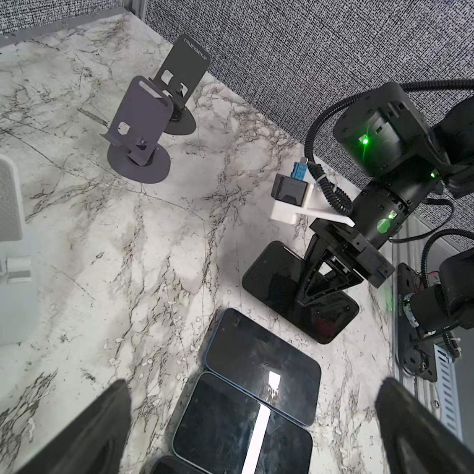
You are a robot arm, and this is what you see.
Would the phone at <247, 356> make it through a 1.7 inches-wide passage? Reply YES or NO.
NO
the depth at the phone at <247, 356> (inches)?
roughly 12.6 inches
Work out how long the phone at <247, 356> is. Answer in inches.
roughly 5.7 inches
